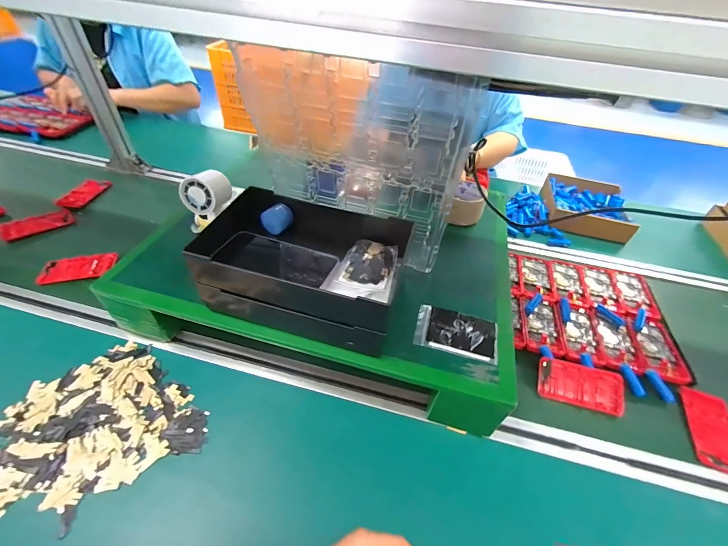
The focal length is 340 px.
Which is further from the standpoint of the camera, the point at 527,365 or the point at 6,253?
the point at 6,253

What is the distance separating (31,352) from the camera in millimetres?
817

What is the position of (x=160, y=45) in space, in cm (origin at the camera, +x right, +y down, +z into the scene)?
(-65.4, -73.2, 108.7)

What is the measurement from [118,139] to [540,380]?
1.053 metres

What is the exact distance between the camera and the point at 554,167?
192.3 centimetres

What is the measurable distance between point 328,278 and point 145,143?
1.102m

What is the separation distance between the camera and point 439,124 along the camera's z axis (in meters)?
0.371

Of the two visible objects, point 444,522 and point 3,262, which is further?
point 3,262

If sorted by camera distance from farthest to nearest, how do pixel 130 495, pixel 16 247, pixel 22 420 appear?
pixel 16 247, pixel 22 420, pixel 130 495

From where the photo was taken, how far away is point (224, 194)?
56.8 centimetres

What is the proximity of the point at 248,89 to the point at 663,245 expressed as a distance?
1.173 m

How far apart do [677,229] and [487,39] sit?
0.861 metres

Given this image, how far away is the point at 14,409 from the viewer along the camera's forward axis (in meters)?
0.465

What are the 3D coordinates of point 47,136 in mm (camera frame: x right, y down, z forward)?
(-915, -394, 979)

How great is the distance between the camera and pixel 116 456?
434mm

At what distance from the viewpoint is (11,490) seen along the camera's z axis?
40.2 cm

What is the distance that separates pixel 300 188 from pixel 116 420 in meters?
0.409

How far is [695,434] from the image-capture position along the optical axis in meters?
0.493

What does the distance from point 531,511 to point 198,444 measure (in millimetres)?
464

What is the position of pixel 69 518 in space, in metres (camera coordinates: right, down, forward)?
(-0.341, 0.284, 0.391)

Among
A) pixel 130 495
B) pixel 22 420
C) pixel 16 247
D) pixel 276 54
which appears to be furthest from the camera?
pixel 16 247

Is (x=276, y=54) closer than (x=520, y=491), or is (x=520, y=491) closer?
(x=276, y=54)

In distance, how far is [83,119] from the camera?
3.528 ft
